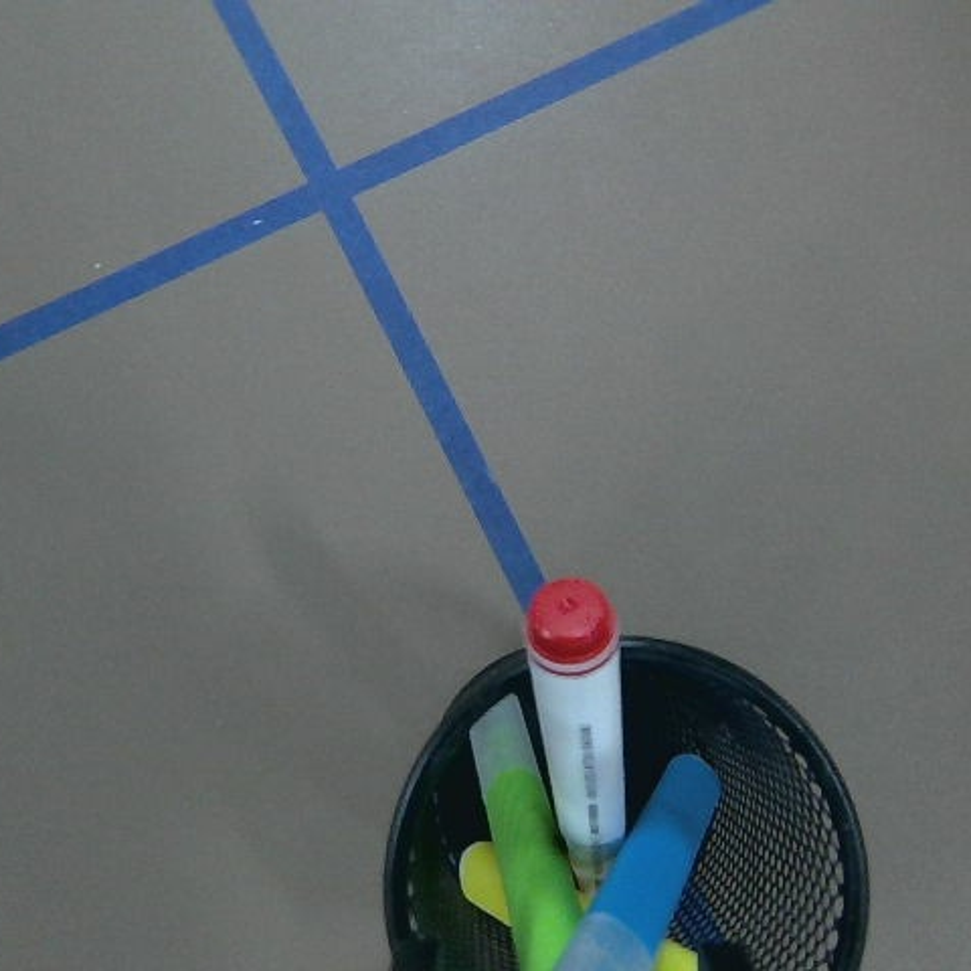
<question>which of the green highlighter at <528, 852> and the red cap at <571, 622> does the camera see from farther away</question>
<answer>the green highlighter</answer>
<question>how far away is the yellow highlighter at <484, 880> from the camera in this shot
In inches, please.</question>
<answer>8.7 inches</answer>
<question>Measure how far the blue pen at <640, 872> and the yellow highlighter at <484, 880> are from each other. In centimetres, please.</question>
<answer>4.6 centimetres</answer>
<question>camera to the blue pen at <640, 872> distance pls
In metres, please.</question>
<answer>0.190 metres</answer>
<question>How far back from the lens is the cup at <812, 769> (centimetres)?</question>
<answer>18.0 centimetres</answer>
